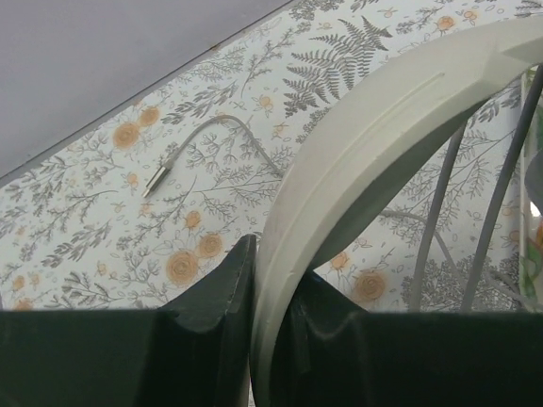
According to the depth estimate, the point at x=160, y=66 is five hundred one millimetres from the camera.
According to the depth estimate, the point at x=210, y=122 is four hundred sixty-three millimetres from the camera.
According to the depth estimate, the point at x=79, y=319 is thirty-four millimetres from the camera.
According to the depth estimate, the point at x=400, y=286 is three hundred fifty-three millimetres from the camera.
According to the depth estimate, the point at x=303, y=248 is eighty-seven millimetres from the camera.
